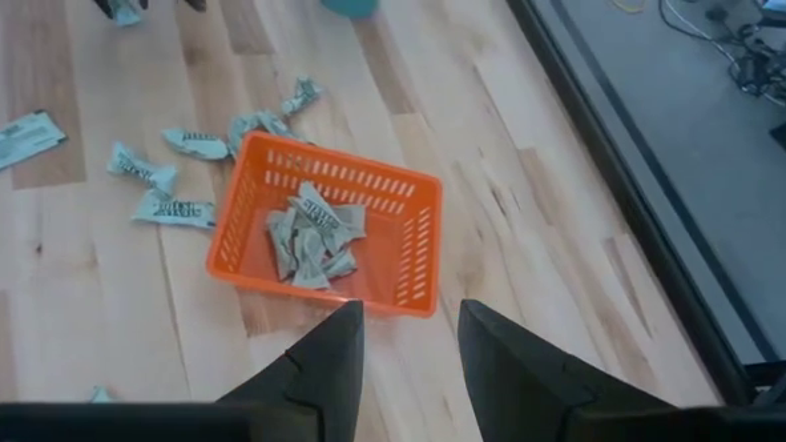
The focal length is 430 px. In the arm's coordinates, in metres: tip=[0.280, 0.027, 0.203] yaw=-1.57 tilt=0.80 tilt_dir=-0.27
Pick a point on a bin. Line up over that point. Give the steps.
Bin: pixel (330, 160)
Where the gripper would land: (302, 387)
Offset right in the image ≈ 0.004 m
Offset up in the image ≈ 0.159 m
Image right, in the arm's axes = (cos(yaw), sin(yaw)) = (cos(-1.57), sin(-1.57)) = (0.001, -1.000)
Image up, in the arm's axes = (-sin(yaw), cos(yaw)) = (1.000, 0.001)
Move = offset right · image right + offset up · image up = 0.004 · (0.001, -1.000) + 0.159 · (1.000, 0.001) = (0.159, -0.004) m
Target = tip + move = (0.280, 0.027) + (0.159, -0.004) = (0.439, 0.023) m
Length of the move = √(0.159² + (-0.004)²) = 0.159 m
Lined up before the move (within 0.02 m)? 0.159 ≥ 0.02, so no
